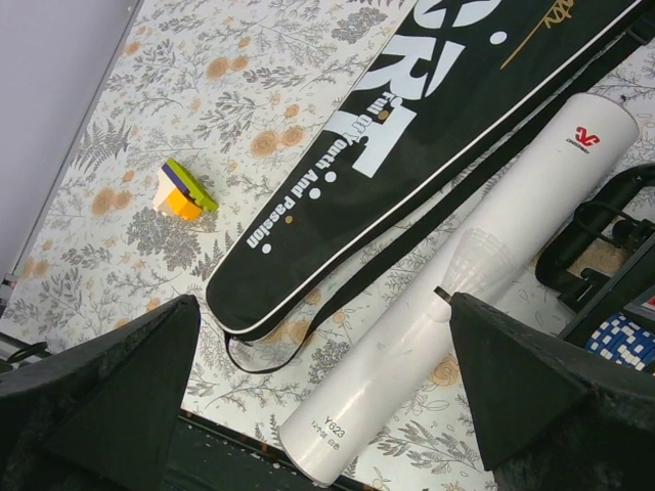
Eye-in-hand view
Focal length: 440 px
Work out whether the spot at pixel [203, 72] or the white feather shuttlecock near [473, 264] is the more distant one.
the spot at pixel [203, 72]

Which lies at the greater depth: the long white tube near [422, 327] or the spot at pixel [23, 278]?
the spot at pixel [23, 278]

how far is it the white feather shuttlecock near [473, 264] to the spot at pixel [203, 72]
In mm, please. A rough figure will do.
521 mm

